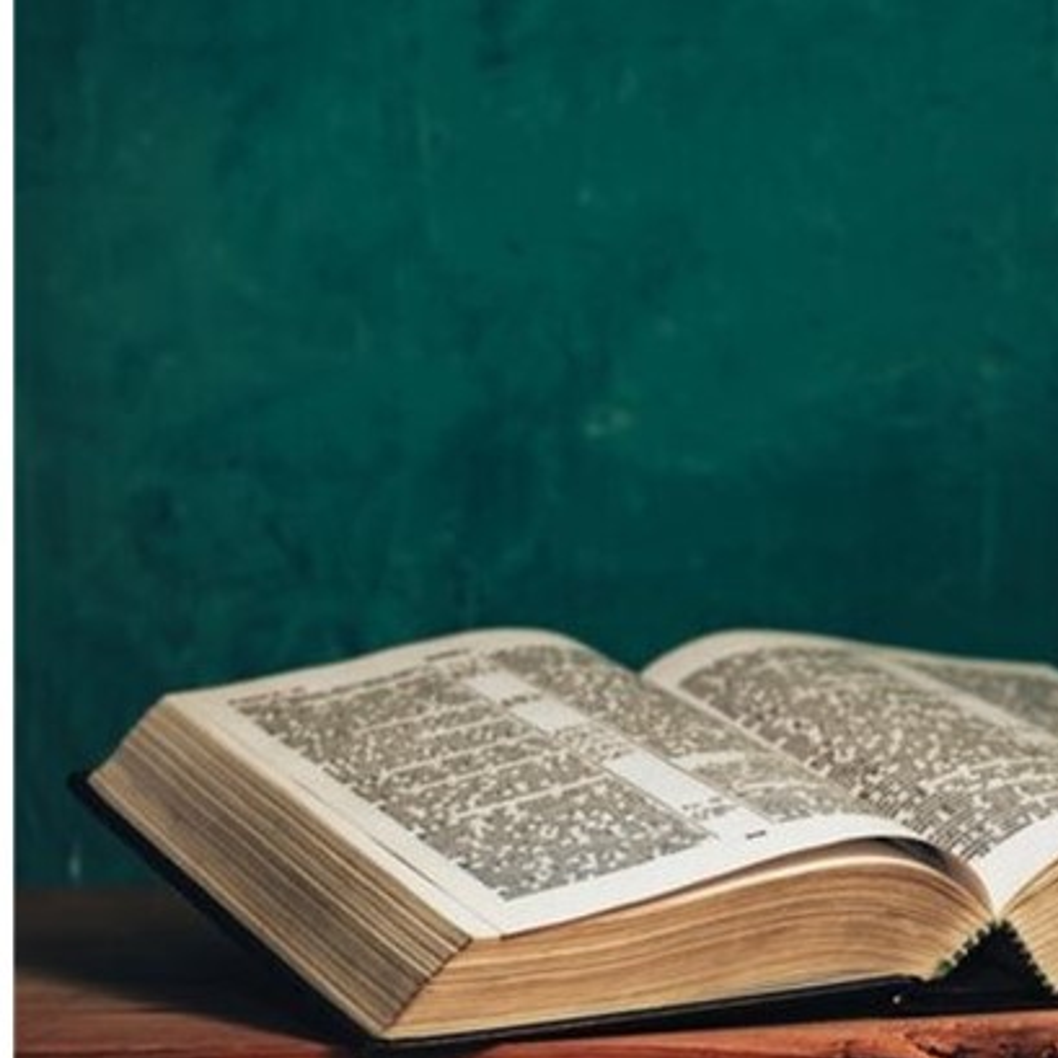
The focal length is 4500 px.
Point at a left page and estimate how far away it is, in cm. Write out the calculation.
Pixel: (529, 777)
Opposite edges: (166, 699), (911, 834)
Size in the image = sqrt((911 - 166)^2 + (834 - 699)^2) = 757 px
True size: about 17.9 cm
Depth = focal length * true size / size in the image = 4500 * 17.9 / 757 = 106.4 cm
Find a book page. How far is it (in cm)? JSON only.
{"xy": [997, 751], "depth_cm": 111.4}
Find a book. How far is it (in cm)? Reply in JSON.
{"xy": [759, 836], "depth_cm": 102.0}
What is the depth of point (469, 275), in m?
1.341
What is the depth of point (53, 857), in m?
1.353
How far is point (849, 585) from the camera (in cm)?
135.5
